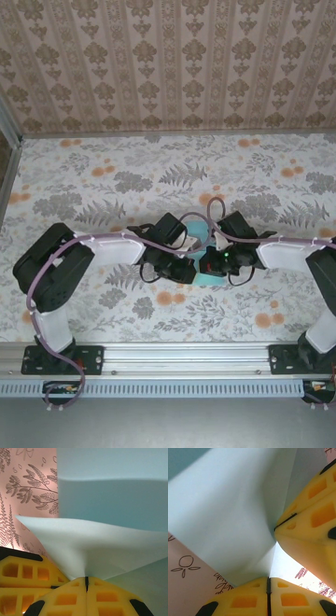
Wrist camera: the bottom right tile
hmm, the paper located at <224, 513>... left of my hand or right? left
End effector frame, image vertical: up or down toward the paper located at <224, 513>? up
